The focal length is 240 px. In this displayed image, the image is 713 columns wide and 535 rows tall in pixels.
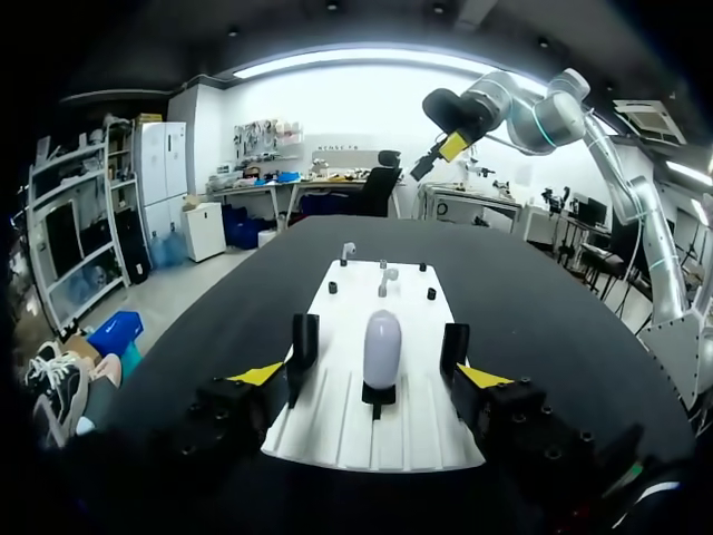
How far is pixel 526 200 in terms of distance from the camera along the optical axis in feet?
7.563

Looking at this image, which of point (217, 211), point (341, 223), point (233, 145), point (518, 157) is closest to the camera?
point (341, 223)

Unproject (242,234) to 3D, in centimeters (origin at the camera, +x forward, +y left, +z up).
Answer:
(243.8, 154.1, 54.3)

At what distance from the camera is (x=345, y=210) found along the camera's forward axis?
7.692ft

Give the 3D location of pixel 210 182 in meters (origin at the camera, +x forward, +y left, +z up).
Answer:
(2.437, 2.221, 1.342)

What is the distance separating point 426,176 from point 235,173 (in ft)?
8.659

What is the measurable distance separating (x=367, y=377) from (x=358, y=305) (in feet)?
0.426

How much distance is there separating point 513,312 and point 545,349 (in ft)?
0.252

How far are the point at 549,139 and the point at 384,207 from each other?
1862mm

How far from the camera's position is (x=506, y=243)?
22.22 inches

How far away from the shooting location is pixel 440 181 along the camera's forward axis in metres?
2.677

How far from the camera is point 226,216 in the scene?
2.498 meters

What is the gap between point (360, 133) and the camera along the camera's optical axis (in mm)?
2612

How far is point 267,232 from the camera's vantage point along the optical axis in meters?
2.504

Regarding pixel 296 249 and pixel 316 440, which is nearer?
pixel 316 440

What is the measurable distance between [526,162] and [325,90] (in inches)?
113.14

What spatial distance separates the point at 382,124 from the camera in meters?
2.544

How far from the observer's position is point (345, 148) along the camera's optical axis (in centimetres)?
270.7

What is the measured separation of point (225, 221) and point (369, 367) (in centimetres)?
307.5

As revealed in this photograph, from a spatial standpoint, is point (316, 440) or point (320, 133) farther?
point (320, 133)

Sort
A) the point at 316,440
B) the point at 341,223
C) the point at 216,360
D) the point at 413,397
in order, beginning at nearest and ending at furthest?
the point at 316,440 → the point at 413,397 → the point at 216,360 → the point at 341,223

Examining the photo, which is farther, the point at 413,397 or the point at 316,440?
the point at 413,397

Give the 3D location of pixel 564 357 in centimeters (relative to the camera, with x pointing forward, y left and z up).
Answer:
(19.1, -21.8, -8.7)
